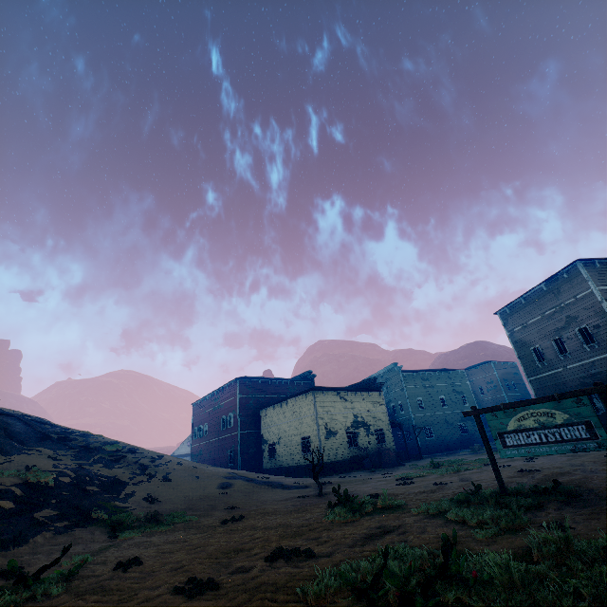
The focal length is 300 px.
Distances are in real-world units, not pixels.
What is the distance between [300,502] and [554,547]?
9710 millimetres

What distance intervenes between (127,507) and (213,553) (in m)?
8.80

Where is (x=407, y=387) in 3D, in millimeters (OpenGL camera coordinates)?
(15302, -12368, -44719)

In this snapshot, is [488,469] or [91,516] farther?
[488,469]

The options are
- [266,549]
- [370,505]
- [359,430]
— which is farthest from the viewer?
[359,430]

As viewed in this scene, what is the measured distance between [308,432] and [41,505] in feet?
67.4

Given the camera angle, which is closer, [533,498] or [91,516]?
[533,498]

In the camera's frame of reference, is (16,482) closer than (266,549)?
No

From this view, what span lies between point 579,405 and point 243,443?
3290cm

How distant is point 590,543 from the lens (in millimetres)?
3936

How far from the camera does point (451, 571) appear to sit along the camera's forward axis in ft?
11.7

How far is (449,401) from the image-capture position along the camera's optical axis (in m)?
45.6

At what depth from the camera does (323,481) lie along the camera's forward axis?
59.9ft

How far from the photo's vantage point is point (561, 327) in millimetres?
21828

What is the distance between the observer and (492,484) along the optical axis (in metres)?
10.3

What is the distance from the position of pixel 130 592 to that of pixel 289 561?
2.53 metres

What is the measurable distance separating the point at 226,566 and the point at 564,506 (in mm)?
6873

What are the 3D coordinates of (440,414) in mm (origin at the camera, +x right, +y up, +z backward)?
(19939, -16214, -44156)

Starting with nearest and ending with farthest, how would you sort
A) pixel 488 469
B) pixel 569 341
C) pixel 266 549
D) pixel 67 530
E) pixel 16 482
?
pixel 266 549 → pixel 67 530 → pixel 16 482 → pixel 488 469 → pixel 569 341

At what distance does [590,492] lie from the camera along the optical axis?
23.9 ft

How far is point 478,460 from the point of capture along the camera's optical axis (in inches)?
760

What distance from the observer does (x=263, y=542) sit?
6.64 metres

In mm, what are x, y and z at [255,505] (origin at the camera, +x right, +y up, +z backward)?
(-1985, -8353, -12578)
